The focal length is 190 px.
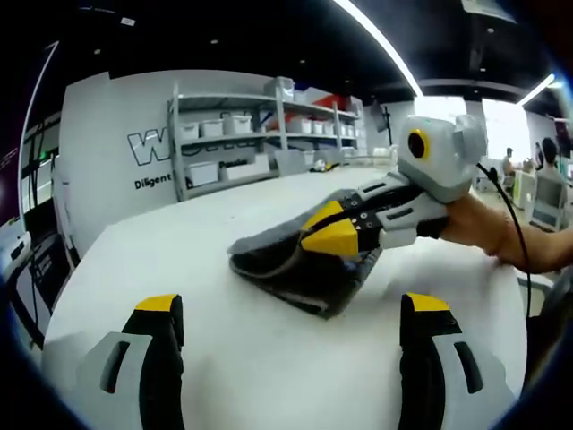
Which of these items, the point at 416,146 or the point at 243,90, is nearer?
the point at 416,146

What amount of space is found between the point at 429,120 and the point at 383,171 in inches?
45.56

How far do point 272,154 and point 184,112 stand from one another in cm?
153.9

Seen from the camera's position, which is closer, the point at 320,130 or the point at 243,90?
the point at 243,90

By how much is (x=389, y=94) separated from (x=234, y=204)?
6187mm

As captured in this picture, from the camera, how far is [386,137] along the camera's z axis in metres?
4.76

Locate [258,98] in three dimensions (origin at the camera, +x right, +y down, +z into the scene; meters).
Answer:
(-0.446, -1.610, 2.266)

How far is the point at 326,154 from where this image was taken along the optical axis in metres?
3.24

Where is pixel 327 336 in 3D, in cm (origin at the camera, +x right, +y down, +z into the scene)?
(3.0, 9.9, 12.9)

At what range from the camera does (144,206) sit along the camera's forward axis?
76.25 inches

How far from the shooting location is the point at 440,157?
0.11 metres

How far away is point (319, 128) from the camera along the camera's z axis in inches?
124.95

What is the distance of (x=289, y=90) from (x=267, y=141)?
97.2 centimetres

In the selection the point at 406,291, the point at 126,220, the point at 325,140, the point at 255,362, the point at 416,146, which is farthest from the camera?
the point at 325,140

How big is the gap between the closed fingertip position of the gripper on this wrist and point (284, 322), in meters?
0.05

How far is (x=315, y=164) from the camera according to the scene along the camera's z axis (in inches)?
56.81

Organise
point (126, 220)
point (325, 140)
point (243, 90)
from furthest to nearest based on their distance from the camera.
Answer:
point (325, 140) > point (243, 90) > point (126, 220)

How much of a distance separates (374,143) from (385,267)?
5.87 m

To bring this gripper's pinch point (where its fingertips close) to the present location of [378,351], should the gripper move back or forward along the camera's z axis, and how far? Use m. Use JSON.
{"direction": "back", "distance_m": 0.021}

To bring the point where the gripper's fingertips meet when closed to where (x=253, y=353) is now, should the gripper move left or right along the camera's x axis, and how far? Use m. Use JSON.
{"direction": "left", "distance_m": 0.026}

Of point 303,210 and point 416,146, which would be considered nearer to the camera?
point 416,146

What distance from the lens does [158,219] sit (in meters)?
0.57

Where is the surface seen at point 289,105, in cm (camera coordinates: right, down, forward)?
(-1.3, -179.3, 277.5)

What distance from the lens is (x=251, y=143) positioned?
295.1 cm

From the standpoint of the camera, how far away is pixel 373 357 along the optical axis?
9.9 centimetres

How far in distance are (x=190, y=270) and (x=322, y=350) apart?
21.8cm

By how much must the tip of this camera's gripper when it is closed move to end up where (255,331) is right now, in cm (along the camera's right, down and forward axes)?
(-2.8, 5.2, 1.6)
